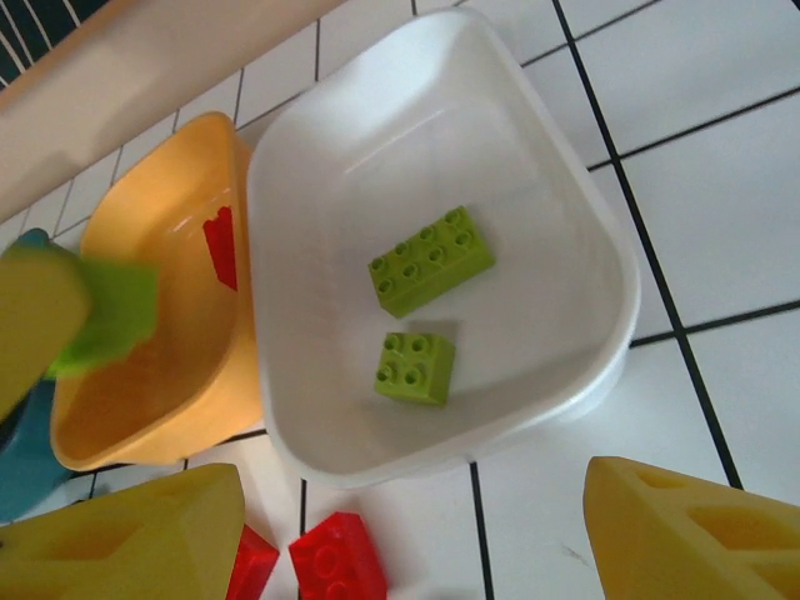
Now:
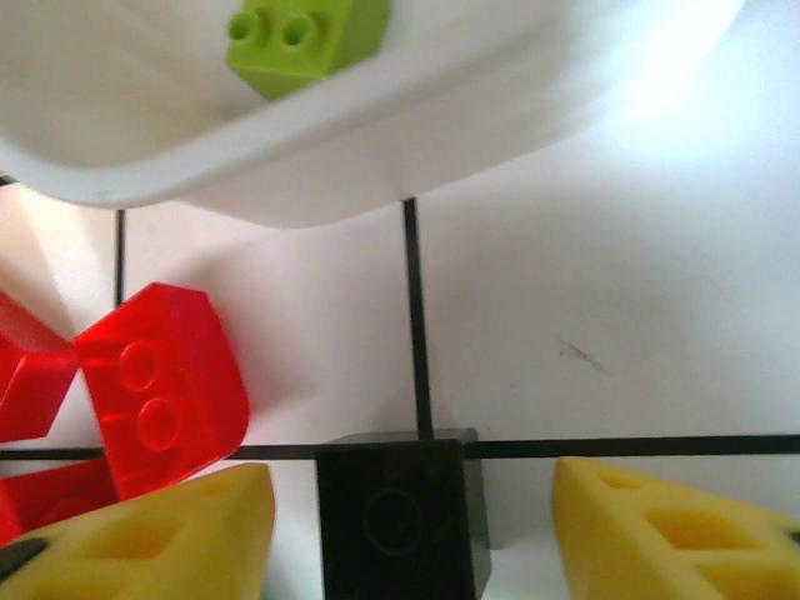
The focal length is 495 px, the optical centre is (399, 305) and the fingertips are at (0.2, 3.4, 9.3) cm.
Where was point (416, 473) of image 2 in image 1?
out of view
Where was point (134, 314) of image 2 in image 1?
[323, 529]
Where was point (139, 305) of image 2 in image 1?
[326, 524]
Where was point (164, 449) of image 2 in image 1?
out of view
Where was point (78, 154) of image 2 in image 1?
[320, 457]
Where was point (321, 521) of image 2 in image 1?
out of view
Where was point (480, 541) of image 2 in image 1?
out of view
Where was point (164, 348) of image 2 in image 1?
[341, 551]
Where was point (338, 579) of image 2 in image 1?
out of view
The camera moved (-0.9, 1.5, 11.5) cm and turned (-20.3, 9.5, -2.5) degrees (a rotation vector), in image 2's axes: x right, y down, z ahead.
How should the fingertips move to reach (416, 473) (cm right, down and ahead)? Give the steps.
Match in image 1: out of view, so can't triangulate
Estimated depth ≈ 9.2 cm
Right of the camera = (x - centre x) × depth / focal length = (416 - 399) × 9.2 / 495 = 0.3 cm
Down from the camera = (y - centre y) × depth / focal length = (473 - 305) × 9.2 / 495 = 3.1 cm
From the fingertips = (right, down, depth) - fingertips = (0.3, 3.1, 9.2) - (0.2, 3.4, 9.3) = (0.1, -0.3, -0.1) cm
If I closed now, would that point be between the fingertips? yes
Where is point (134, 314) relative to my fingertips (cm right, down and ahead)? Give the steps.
Match in image 1: (323, 529)
Lens distortion: small
Without the rotation = (323, 529) rotated by (20.3, -9.5, 2.5) degrees = (240, 339)
Shift in x = 240 - 134 = 106 px
Pixels from centre = 240 - 399 = -159 px
Depth = (focal length × move right - pixels from centre × move ahead) / shift = (495 × (-0.9) - (-159) × 11.5) / 106 = (-445.5 - (-1828.5)) / 106 = 1383 / 106 = 13.0 cm
Right of the camera = (x - centre x) × depth / focal length = (134 - 399) × 13.0 / 495 = -7.0 cm
Down from the camera = (y - centre y) × depth / focal length = (314 - 305) × 13.0 / 495 = 0.2 cm
From the fingertips = (right, down, depth) - fingertips = (-7.0, 0.2, 13.0) - (0.2, 3.4, 9.3) = (-7.2, -3.2, 3.7) cm
If I closed now, would that point be between the fingertips? no
